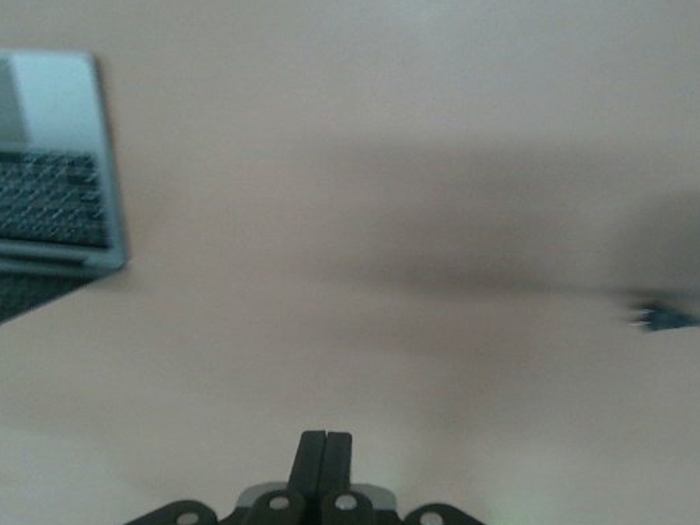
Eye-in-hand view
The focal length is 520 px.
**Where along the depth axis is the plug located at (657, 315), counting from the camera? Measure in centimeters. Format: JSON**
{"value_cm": 47.1}

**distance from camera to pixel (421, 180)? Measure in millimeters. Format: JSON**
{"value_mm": 477}

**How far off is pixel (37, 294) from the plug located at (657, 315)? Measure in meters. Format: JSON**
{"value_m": 0.653}

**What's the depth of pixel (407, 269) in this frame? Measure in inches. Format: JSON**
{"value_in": 20.2}

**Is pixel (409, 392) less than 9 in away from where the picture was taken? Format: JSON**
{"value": false}

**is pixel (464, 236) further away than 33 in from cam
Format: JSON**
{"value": false}

